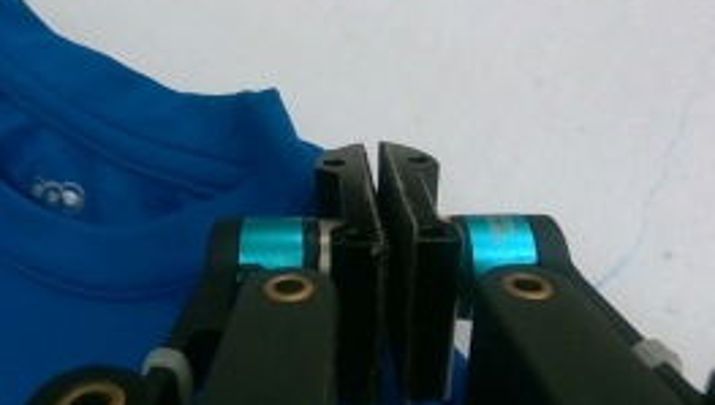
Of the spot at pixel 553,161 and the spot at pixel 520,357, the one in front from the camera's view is the spot at pixel 520,357.
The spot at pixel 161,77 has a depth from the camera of 21.5 centimetres.
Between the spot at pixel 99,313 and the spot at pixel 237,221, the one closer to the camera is the spot at pixel 237,221.
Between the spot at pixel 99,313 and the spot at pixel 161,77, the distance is 10.1 centimetres.
